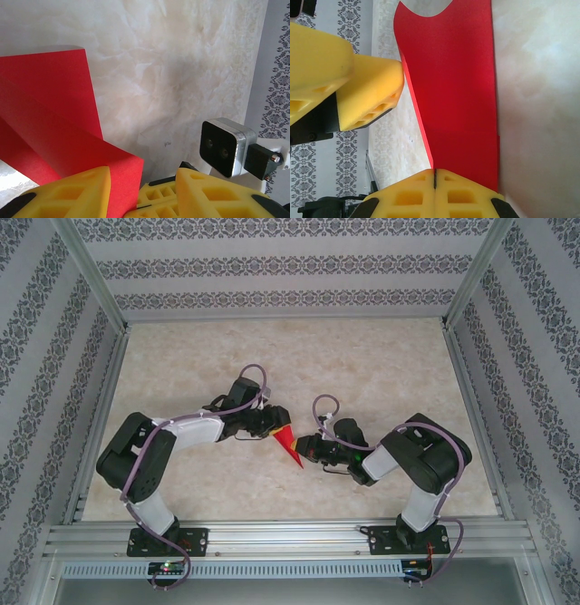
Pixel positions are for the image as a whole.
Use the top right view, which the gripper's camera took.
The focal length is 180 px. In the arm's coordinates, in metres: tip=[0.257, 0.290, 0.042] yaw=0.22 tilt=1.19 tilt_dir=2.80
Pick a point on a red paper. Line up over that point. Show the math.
Red paper: at (458, 91)
Where the gripper would land: (466, 174)
Offset right in the image ≈ -0.009 m
Offset up in the image ≈ 0.049 m
Image right, in the arm's axes = (cos(yaw), sin(yaw)) = (cos(0.22), sin(0.22)) = (0.976, 0.218)
Image up, in the arm's axes = (-sin(yaw), cos(yaw)) = (-0.218, 0.976)
Move = offset right · image right + offset up · image up = -0.009 · (0.976, 0.218) + 0.049 · (-0.218, 0.976) = (-0.019, 0.046) m
Target = tip + move = (0.257, 0.290) + (-0.019, 0.046) = (0.238, 0.336) m
Distance to move = √((-0.019)² + 0.046²) = 0.050 m
Lined up already (within 0.02 m)? 0.050 ≥ 0.02, so no
